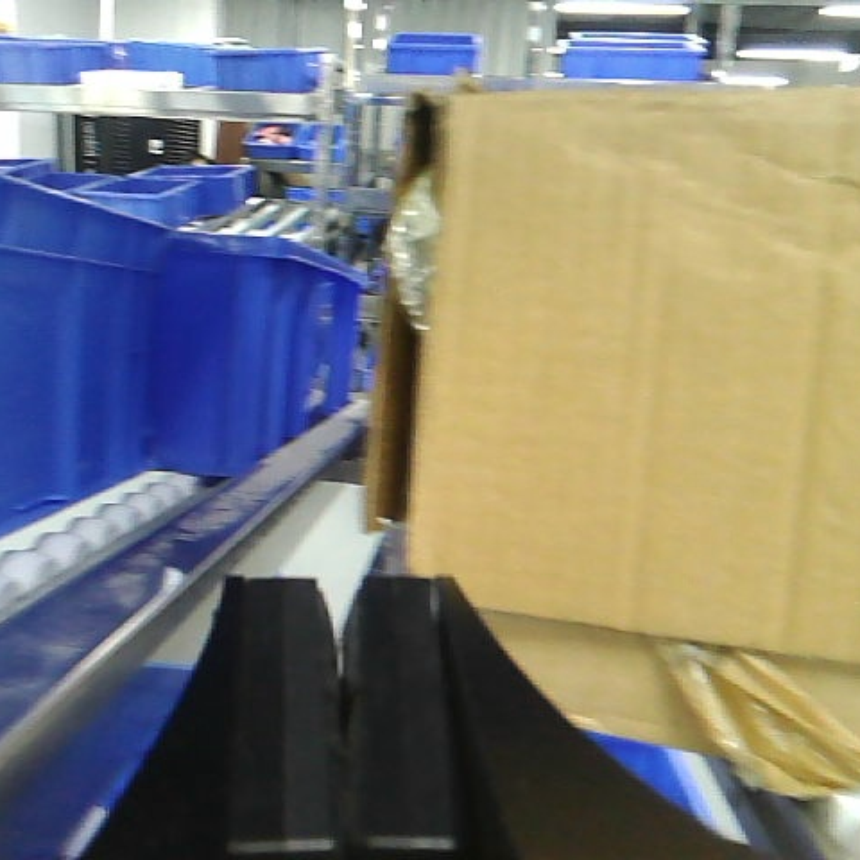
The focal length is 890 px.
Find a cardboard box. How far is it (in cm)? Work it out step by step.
Position in the image: (663, 429)
Edges: (640, 90), (640, 735)
Apparent size = 735 - 90 = 645 px
Actual size ~ 18.9 cm
Depth = focal length * actual size / apparent size = 890 * 18.9 / 645 = 26.1 cm
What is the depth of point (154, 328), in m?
0.58
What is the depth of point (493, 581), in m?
0.27
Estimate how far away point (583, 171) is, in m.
0.26
